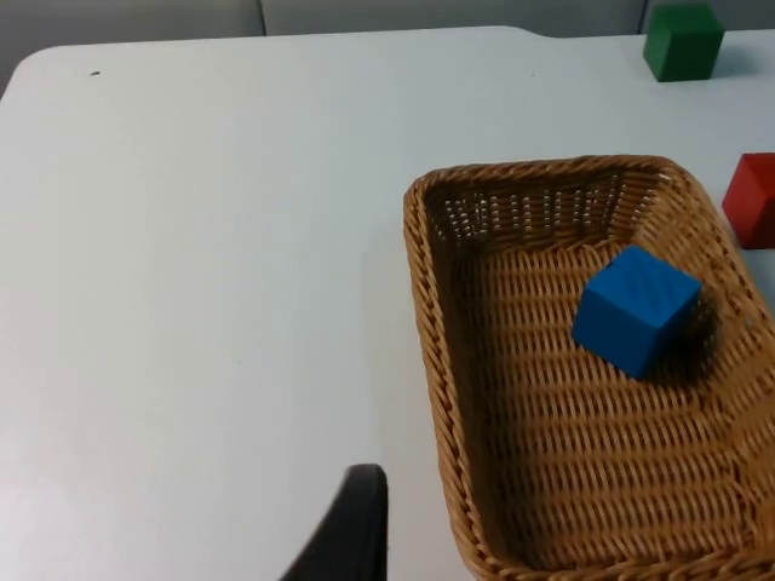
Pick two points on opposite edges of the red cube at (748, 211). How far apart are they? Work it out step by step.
Real size ≈ 6.7 cm
Endpoints: (748, 154), (748, 248)
Size in the image = 248 - 154 = 94 px
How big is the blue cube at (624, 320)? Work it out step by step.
Real size ≈ 6.9 cm
Endpoints: (602, 357), (663, 261)
Size in the image = √((663 - 602)² + (357 - 261)²) = 114 px
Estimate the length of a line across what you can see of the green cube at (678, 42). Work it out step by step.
Real size ≈ 6.5 cm
Endpoints: (646, 44), (721, 40)
Size in the image = √((721 - 646)² + (44 - 40)²) = 75 px
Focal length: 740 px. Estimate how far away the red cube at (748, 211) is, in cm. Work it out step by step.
Distance from the camera = focal length × real size / size in the image = 740 × 6.7 / 94 = 52.7 cm
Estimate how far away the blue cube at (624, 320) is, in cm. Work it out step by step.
Distance from the camera = focal length × real size / size in the image = 740 × 6.9 / 114 = 44.8 cm
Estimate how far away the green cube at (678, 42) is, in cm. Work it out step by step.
Distance from the camera = focal length × real size / size in the image = 740 × 6.5 / 75 = 64.1 cm
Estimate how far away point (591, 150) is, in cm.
62.8
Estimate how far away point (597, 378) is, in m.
0.47
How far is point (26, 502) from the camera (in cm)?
43.4
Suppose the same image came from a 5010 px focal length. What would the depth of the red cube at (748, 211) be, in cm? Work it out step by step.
Distance from the camera = focal length × real size / size in the image = 5010 × 6.7 / 94 = 357.1 cm
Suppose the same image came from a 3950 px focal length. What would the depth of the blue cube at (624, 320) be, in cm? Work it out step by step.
Distance from the camera = focal length × real size / size in the image = 3950 × 6.9 / 114 = 239.1 cm
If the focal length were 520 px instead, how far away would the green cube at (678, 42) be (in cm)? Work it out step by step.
Distance from the camera = focal length × real size / size in the image = 520 × 6.5 / 75 = 45.1 cm
